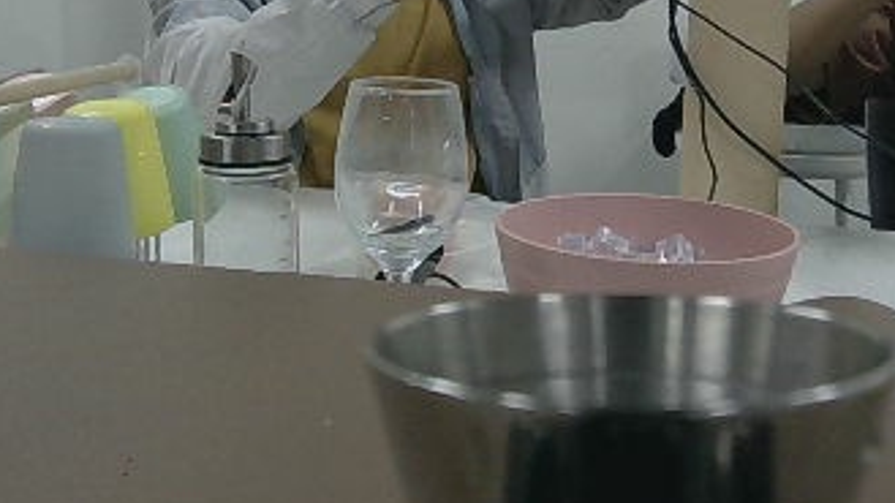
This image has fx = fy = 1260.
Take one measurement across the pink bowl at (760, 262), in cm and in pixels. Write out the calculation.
True size ~ 19.8 cm
Opposite edges: (498, 240), (794, 250)
Size in the image = sqrt((794 - 498)**2 + (250 - 240)**2) = 296 px
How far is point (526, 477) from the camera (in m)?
0.208
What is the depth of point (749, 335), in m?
0.321
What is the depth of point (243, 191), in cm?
70.0
